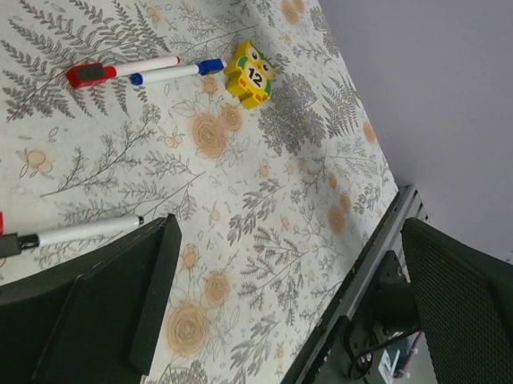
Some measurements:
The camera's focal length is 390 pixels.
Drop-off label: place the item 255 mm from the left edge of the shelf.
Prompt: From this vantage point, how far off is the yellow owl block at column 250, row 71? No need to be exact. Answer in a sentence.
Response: The yellow owl block at column 250, row 71 has a depth from the camera of 418 mm.

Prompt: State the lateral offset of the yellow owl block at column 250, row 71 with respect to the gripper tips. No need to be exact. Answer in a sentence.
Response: For the fingers to line up with the yellow owl block at column 250, row 71, the hand should shift 45 mm to the left.

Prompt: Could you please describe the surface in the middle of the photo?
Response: It is a pale surface printed with leafy sprigs and tan flowers.

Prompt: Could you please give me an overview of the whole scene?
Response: A gripper's dark jaws reach in from the lower corners over a surface with a botanical print. A few markers lie towards the left, and a small yellow object with an owl-like face and a number sits near the top. Beyond the surface's edge on the right, it is dim, with a cable and some clutter lower down.

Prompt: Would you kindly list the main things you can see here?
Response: Markers, a small yellow owl-like object, patterned surface, dark gripper jaws

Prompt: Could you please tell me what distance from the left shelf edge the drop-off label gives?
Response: The label gives a distance of 255 mm.

